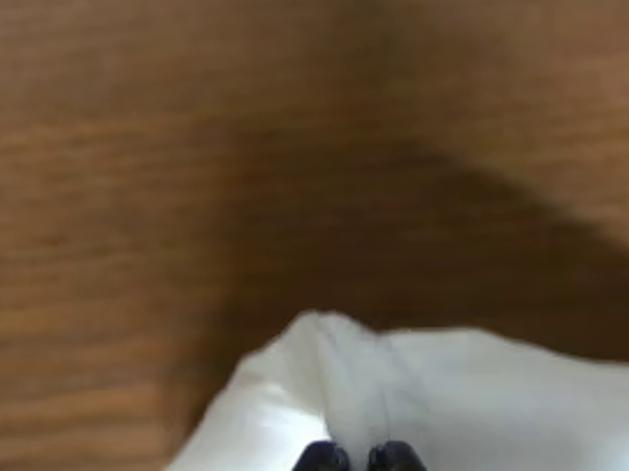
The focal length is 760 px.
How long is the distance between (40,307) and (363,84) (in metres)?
0.102

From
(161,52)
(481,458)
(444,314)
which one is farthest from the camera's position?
(161,52)

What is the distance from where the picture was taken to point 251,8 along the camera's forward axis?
210mm

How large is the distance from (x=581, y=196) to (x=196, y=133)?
0.103 metres

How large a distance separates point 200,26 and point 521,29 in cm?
8.8

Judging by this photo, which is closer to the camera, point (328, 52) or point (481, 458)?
point (481, 458)

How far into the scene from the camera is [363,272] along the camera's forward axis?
0.632 ft

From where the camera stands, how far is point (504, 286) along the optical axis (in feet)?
0.620

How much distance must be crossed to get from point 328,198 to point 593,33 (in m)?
0.085

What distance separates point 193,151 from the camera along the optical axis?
0.203m

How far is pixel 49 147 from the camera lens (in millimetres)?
206

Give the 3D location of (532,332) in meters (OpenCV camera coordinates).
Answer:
(0.055, 0.024, 0.186)

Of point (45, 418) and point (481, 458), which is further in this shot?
point (45, 418)

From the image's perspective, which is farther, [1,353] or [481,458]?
[1,353]

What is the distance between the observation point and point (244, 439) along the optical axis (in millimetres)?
181

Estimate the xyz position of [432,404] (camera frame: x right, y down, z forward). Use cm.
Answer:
(2.7, 3.9, 17.4)

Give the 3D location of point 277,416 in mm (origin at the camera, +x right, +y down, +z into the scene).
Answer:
(-9, 43, 181)

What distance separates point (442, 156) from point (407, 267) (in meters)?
0.031

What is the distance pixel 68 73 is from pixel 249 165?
58 millimetres

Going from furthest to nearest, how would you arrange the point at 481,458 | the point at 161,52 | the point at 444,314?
the point at 161,52, the point at 444,314, the point at 481,458

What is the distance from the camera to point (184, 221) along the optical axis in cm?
19.9

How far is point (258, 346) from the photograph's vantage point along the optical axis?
19.1 centimetres

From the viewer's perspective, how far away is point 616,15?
0.658 ft
